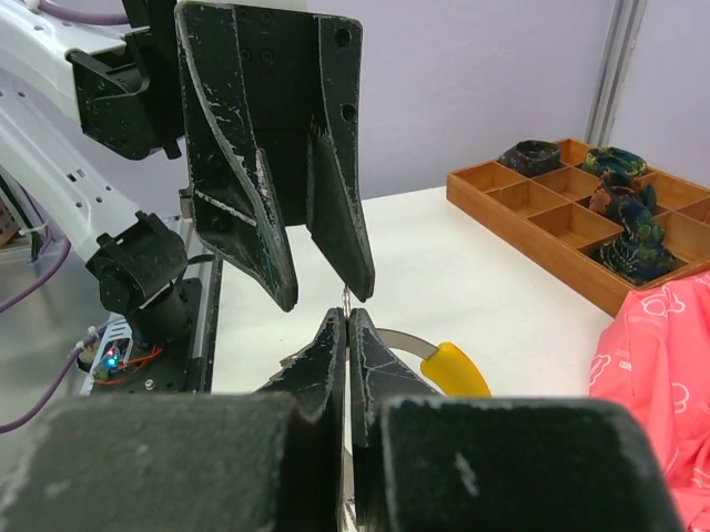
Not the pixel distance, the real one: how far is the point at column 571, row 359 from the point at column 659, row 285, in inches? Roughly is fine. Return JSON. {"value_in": 5}
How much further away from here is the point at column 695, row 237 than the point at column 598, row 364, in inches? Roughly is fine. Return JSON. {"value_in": 5}
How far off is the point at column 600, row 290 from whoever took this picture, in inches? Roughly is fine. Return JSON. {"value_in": 19}
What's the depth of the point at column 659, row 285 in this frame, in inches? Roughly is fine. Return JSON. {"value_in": 17}
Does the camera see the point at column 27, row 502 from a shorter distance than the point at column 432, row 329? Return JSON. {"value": true}
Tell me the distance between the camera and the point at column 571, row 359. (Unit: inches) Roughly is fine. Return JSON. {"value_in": 17}
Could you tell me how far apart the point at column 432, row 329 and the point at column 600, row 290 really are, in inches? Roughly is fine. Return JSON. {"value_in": 8}
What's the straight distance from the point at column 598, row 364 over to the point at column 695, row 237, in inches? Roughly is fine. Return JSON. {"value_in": 11}
